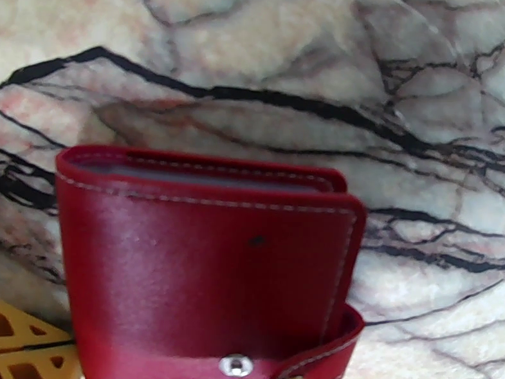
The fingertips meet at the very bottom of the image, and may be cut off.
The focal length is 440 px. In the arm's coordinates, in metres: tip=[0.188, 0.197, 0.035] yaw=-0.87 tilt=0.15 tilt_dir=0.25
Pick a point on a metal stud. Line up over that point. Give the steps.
Metal stud: pixel (235, 365)
Spot straight below the gripper: (279, 326)
Gap right in the image: about -0.012 m
Gap up in the image: about -0.014 m
Image right, in the arm's axes = (cos(yaw), sin(yaw)) = (cos(-0.87), sin(-0.87)) = (0.645, -0.764)
Image up, in the arm's axes = (-sin(yaw), cos(yaw)) = (0.764, 0.645)
Move = gap right * image right + gap up * image up = -0.012 * (0.645, -0.764) + (-0.014) * (0.764, 0.645) = (-0.018, 0.000) m
Target = tip + move = (0.188, 0.197) + (-0.018, 0.000) = (0.170, 0.197) m
Distance to move = sqrt((-0.018)^2 + 0.000^2) = 0.018 m
Lined up already (within 0.02 m)? 0.018 < 0.02, so yes
